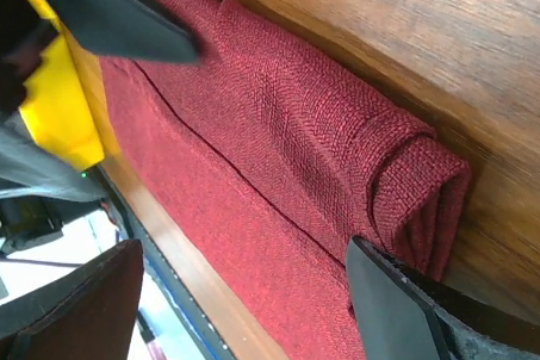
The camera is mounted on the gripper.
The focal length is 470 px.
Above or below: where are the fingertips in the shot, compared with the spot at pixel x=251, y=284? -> The fingertips appear above the spot at pixel x=251, y=284 in the shot.
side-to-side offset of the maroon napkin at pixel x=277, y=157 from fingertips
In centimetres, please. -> About 1.1 centimetres to the right.
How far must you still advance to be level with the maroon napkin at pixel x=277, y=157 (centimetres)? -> Close to 3.3 centimetres.
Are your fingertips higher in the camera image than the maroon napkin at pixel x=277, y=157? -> No.
